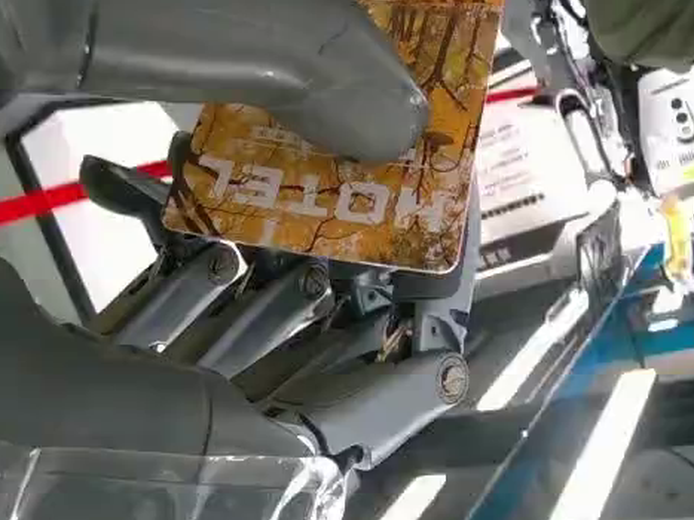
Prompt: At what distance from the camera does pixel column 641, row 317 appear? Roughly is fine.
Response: 4.38 metres.

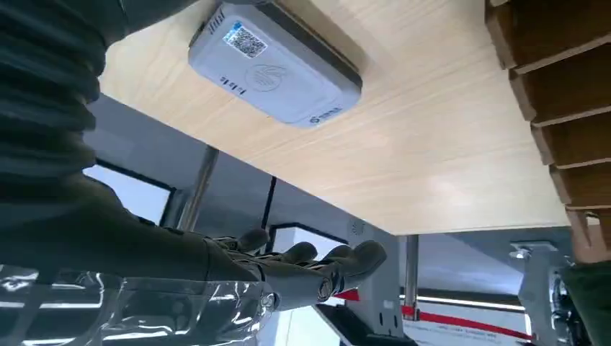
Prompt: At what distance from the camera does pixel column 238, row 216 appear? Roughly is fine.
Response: 4.03 metres.

